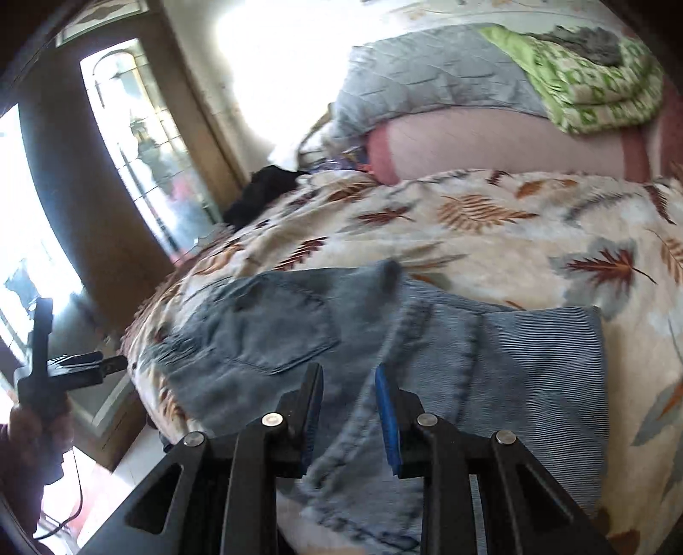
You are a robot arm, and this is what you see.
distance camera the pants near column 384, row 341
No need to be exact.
8 inches

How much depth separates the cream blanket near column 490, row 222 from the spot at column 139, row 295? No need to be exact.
23 inches

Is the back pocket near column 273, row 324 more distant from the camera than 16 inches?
No

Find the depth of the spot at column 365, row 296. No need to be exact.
10 inches

